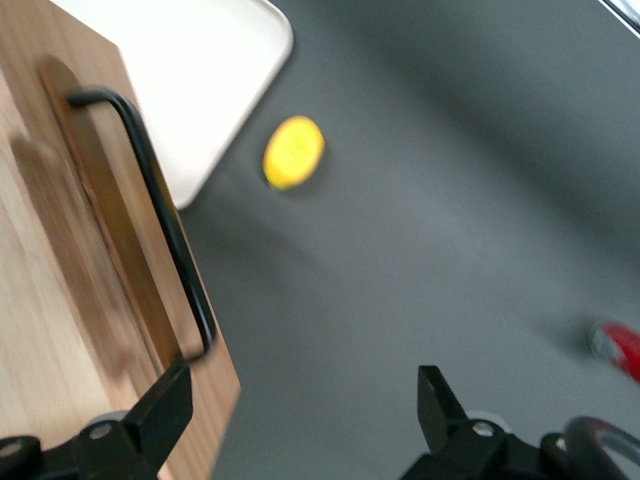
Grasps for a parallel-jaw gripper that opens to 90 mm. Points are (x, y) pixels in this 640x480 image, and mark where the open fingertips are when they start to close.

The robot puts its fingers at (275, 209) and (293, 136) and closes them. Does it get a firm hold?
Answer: No

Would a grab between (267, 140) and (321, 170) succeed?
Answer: Yes

